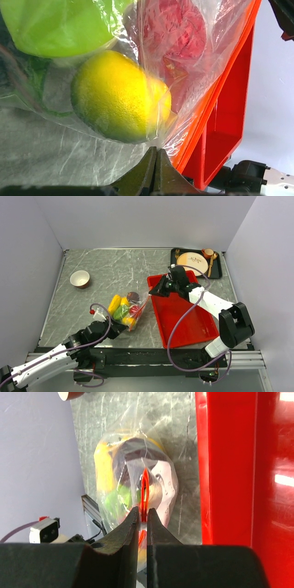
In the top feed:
Does the width of the yellow fruit at pixel (117, 94) exceed 0.038 meters? (yes/no)
Answer: Yes.
distance camera the yellow fruit at pixel (117, 94)
[meters] Just the number.
Answer: 0.120
